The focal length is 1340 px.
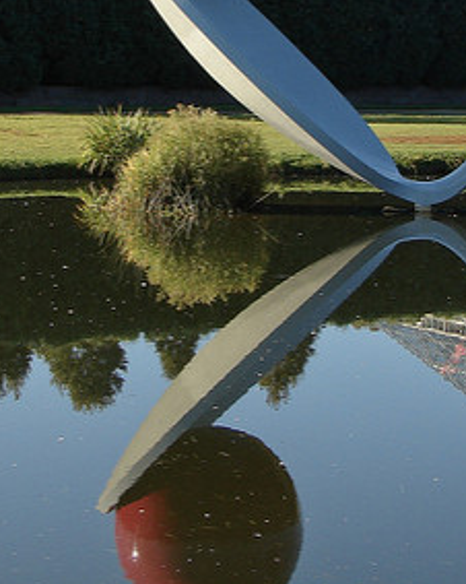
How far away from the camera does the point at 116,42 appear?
25.6m

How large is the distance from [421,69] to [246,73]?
62.3 ft

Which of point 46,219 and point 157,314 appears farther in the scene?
point 46,219

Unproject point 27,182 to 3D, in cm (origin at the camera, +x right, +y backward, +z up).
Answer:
(-214, -1393, 114)

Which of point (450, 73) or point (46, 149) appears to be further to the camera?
point (450, 73)

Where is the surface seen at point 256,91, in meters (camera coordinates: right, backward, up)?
(0.18, -10.03, 1.51)

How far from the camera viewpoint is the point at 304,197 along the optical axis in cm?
1276

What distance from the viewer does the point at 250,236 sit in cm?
1013

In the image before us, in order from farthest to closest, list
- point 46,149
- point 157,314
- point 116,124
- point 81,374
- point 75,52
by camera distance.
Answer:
point 75,52
point 46,149
point 116,124
point 157,314
point 81,374

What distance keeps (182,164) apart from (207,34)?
1.83 meters

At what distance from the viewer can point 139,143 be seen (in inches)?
513

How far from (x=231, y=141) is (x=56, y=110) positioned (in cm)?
1329

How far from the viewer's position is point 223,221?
11.0 m

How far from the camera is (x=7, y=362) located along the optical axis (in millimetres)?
6165

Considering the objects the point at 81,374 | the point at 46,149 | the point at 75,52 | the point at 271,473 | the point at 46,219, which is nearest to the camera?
the point at 271,473

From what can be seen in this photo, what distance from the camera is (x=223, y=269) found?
866 centimetres

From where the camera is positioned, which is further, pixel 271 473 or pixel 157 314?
pixel 157 314

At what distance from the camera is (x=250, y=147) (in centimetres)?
1158

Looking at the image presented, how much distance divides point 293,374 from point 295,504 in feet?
5.55

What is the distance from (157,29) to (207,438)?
70.4 ft

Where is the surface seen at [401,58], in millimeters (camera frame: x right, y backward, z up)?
(3527, -27951, 4889)

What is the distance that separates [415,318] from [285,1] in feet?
67.3

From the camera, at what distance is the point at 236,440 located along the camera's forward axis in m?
4.98
